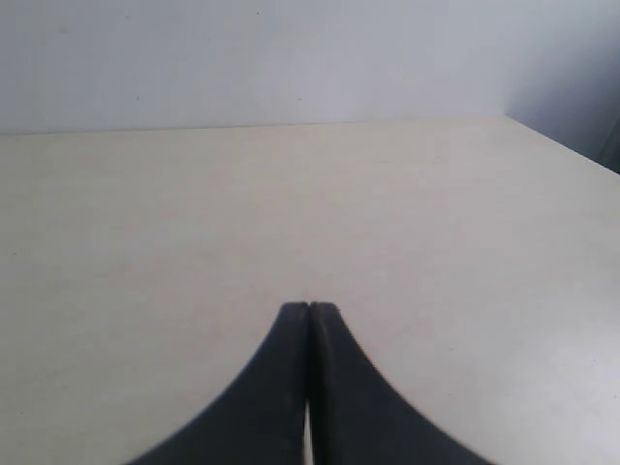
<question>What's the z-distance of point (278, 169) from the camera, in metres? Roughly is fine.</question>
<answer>Point (278, 169) is at a depth of 0.63 metres.</answer>
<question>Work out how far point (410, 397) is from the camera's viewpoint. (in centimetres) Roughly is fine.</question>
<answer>From the viewpoint of this photo, point (410, 397) is 36 centimetres away.</answer>
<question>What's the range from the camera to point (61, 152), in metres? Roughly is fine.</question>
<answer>In camera coordinates, point (61, 152) has a depth of 0.56 metres.</answer>
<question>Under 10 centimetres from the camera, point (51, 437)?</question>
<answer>Nope</answer>
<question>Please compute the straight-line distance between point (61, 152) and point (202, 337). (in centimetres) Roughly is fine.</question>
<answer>Point (61, 152) and point (202, 337) are 33 centimetres apart.</answer>
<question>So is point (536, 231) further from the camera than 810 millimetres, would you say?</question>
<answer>Nope</answer>
